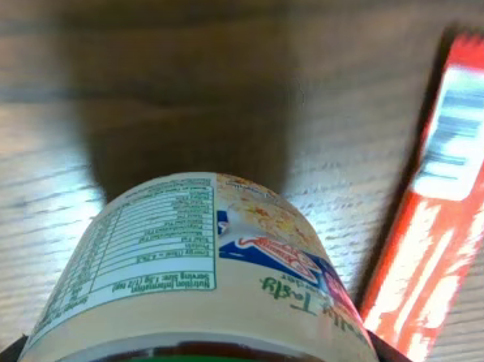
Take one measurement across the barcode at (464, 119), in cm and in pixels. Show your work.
Physical size ≈ 3.4 cm
Edge pixels: (442, 197), (478, 71)
Apparent size = √((478 − 442)² + (197 − 71)²) = 131 px
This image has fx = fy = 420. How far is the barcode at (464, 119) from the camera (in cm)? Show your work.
Distance = focal length × physical size ÷ apparent size = 420 × 3.4 ÷ 131 = 10.9 cm
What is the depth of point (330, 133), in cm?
11.9
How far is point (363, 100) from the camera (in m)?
0.115
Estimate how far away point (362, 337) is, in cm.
7.3
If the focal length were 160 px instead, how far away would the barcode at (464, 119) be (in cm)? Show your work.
Distance = focal length × physical size ÷ apparent size = 160 × 3.4 ÷ 131 = 4.2 cm
